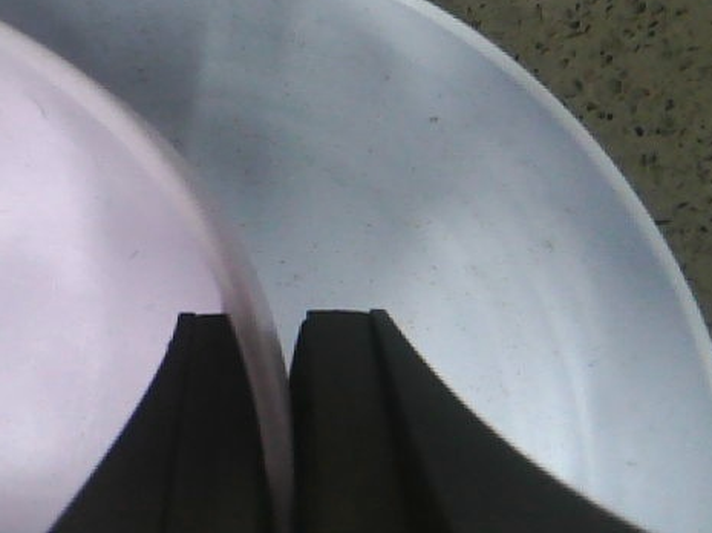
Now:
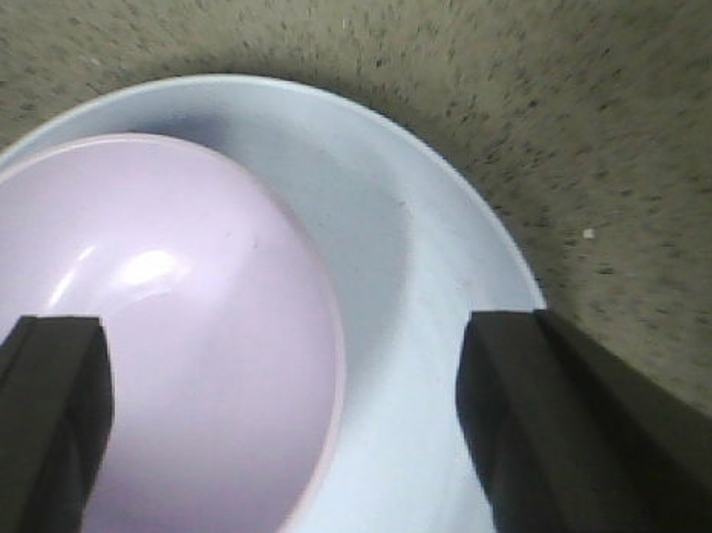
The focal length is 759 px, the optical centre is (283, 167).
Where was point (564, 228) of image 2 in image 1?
[704, 134]
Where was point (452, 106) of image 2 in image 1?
out of view
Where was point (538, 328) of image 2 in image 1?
on the gripper
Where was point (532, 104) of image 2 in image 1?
out of view
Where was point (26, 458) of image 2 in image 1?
on the gripper
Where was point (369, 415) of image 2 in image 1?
hidden
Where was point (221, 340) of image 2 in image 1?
hidden
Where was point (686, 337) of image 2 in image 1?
out of view
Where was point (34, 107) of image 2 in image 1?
out of view
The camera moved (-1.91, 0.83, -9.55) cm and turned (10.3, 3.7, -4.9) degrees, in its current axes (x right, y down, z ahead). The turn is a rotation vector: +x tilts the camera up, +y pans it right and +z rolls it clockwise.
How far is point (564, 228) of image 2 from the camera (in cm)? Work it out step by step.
Match in image 1: (704, 134)
Lens distortion: small
With the camera's turn undone = (704, 134) rotated by (-10.3, -3.7, 4.9) degrees = (642, 303)
Disparity in x = 642 − 564 = 78 px
Pixels from centre = 642 − 283 = 359 px
Depth = (focal length × move right − pixels from centre × move ahead) ÷ disparity = (759 × (-1.91) − 359 × (-9.55)) ÷ 78 = (-1449.69 − (-3428.45)) ÷ 78 = 1978.76 ÷ 78 = 25.4 cm
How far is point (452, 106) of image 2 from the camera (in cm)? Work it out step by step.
Match in image 1: out of view, so can't triangulate
Depth by eye ≈ 27.6 cm
